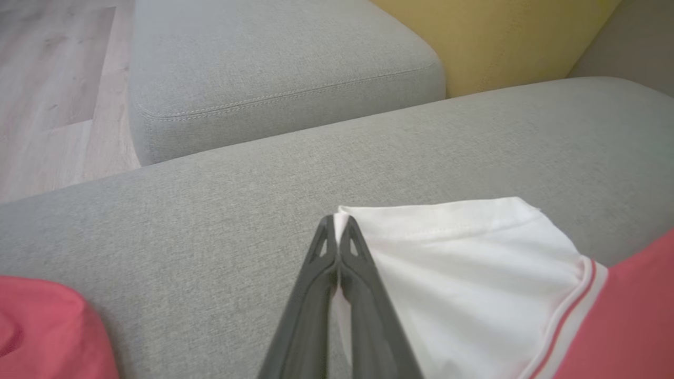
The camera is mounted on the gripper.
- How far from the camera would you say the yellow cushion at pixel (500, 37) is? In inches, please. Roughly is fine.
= 17
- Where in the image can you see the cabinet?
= Cabinet not found.
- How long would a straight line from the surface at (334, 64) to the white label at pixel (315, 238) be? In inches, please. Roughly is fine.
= Can't see any white label.
